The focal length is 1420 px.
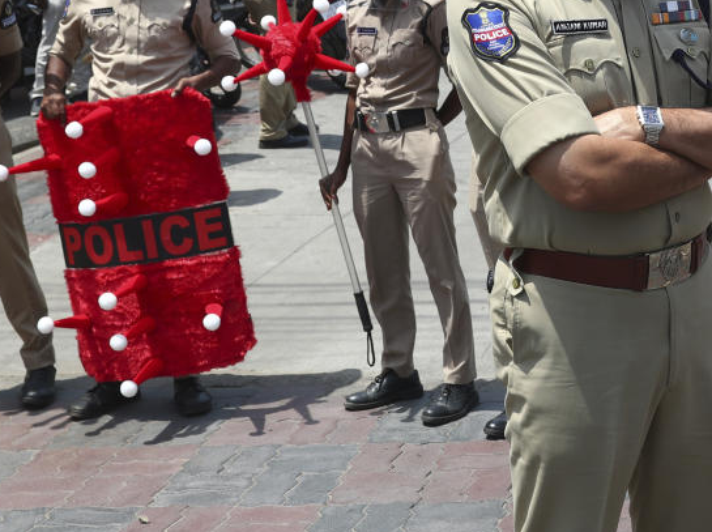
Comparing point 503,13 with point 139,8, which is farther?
point 139,8

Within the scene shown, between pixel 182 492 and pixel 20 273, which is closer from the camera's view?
pixel 182 492

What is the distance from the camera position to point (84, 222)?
19.5 feet

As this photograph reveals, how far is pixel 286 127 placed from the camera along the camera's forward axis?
11183mm

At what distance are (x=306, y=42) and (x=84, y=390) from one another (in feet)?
6.25

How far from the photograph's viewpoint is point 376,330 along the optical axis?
691 cm

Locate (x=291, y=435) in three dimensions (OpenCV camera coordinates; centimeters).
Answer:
(-25, 67, 565)

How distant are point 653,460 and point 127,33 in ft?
12.0

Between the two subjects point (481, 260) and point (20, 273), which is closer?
point (20, 273)

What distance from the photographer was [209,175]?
594 cm

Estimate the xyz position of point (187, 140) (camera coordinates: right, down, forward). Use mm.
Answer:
(-693, -516, 5836)

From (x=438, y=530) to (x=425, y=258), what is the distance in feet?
4.77

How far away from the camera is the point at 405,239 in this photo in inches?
235

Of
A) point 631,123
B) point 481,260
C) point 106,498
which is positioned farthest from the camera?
point 481,260

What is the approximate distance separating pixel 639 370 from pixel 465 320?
112 inches

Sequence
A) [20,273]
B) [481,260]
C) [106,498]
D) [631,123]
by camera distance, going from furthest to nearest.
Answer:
[481,260] > [20,273] > [106,498] > [631,123]

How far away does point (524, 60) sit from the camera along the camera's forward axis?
283 cm

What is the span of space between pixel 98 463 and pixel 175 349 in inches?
25.5

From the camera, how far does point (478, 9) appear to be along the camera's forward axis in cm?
289

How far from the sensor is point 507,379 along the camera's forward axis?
9.97 ft

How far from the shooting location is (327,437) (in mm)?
5607

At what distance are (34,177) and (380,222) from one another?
209 inches

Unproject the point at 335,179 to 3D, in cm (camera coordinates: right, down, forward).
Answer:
(-9, -36, 590)
